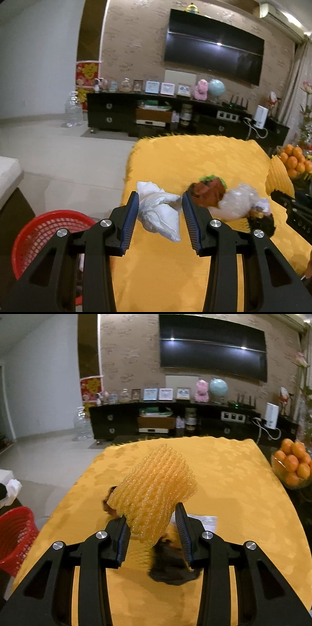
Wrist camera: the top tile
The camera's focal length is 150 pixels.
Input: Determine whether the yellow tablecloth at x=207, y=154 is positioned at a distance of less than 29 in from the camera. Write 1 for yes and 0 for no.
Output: 1
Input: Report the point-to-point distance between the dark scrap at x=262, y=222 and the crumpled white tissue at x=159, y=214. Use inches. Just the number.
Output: 9.5
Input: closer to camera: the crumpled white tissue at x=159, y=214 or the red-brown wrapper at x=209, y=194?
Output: crumpled white tissue
